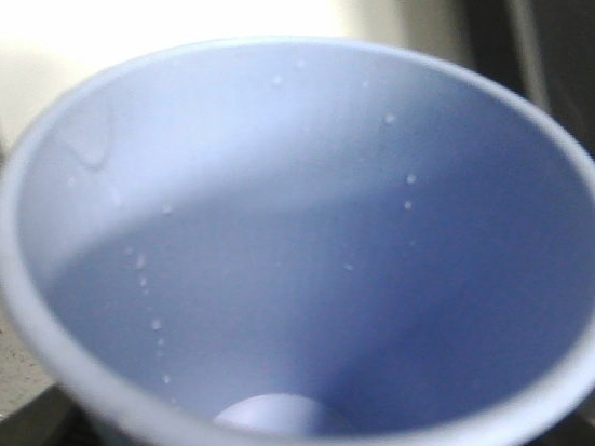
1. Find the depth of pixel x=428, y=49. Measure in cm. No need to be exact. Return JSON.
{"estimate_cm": 31}
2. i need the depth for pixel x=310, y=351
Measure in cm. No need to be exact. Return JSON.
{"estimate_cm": 15}
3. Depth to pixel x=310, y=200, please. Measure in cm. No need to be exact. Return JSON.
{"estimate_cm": 12}
